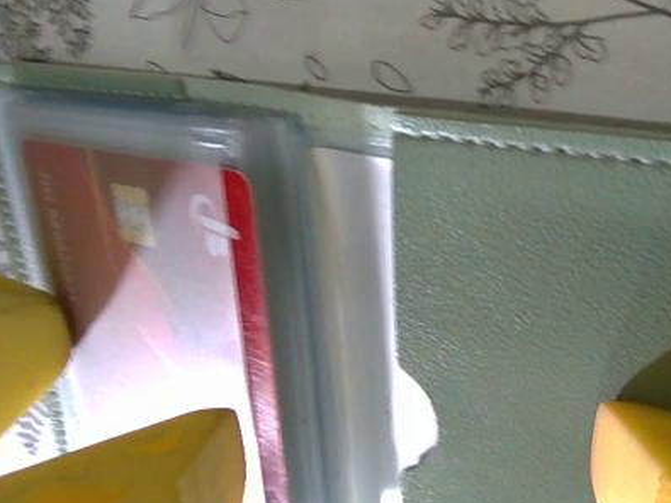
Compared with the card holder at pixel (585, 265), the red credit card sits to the left in the photo.
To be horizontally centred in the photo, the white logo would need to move right.
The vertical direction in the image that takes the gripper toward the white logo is up.
